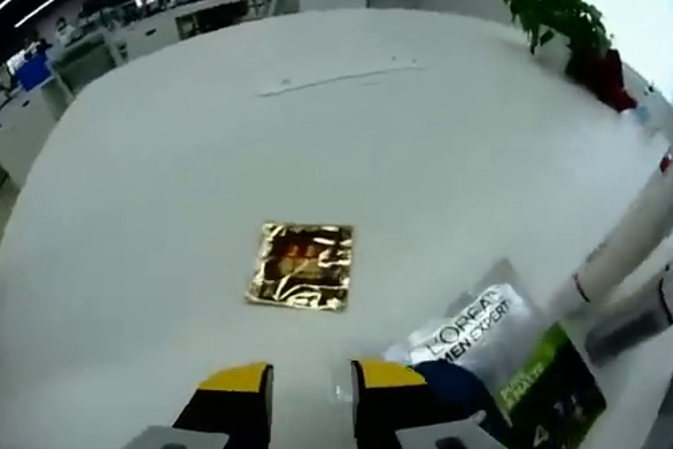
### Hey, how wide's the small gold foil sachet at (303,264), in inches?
About 2.4 in

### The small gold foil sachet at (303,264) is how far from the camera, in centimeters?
About 18.5 cm

